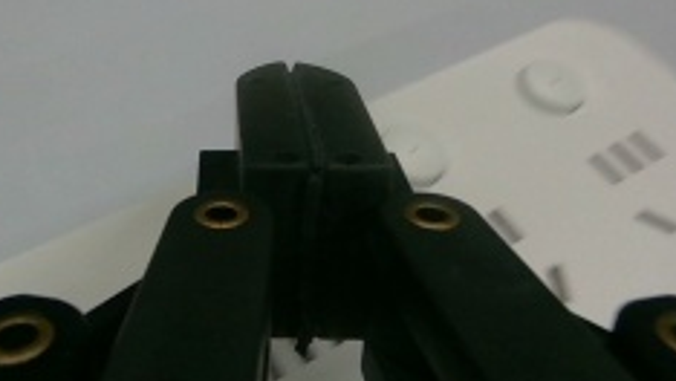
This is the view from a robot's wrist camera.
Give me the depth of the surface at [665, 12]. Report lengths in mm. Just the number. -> 230
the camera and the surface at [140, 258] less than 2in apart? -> Nope.
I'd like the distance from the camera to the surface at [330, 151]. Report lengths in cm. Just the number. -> 8.2
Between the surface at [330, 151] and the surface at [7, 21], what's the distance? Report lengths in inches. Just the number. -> 6.1
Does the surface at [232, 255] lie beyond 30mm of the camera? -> Yep.
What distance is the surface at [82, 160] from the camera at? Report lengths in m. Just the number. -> 0.161
